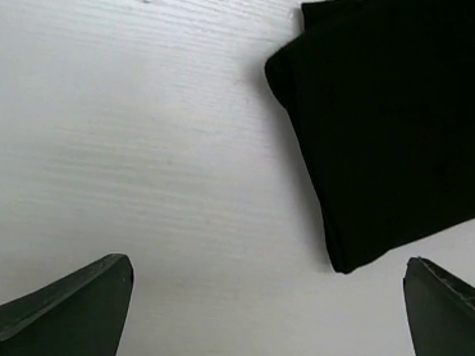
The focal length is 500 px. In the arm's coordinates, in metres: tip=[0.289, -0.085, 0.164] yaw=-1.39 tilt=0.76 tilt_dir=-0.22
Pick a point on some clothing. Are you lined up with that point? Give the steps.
Clothing: pixel (421, 105)
Spot straight below the gripper: (184, 189)
Offset right in the image: about 0.138 m
Offset up in the image: about 0.049 m
Image right, in the arm's axes = (cos(yaw), sin(yaw)) = (cos(-1.39), sin(-1.39)) = (0.180, -0.984)
Image up, in the arm's axes = (-sin(yaw), cos(yaw)) = (0.984, 0.180)
Move = offset right * image right + offset up * image up = 0.138 * (0.180, -0.984) + 0.049 * (0.984, 0.180) = (0.073, -0.127) m
New position = tip + move = (0.289, -0.085) + (0.073, -0.127) = (0.362, -0.212) m
Distance to move = sqrt(0.073^2 + (-0.127)^2) = 0.146 m
Lined up (within 0.02 m)? 0.146 >= 0.02, so no
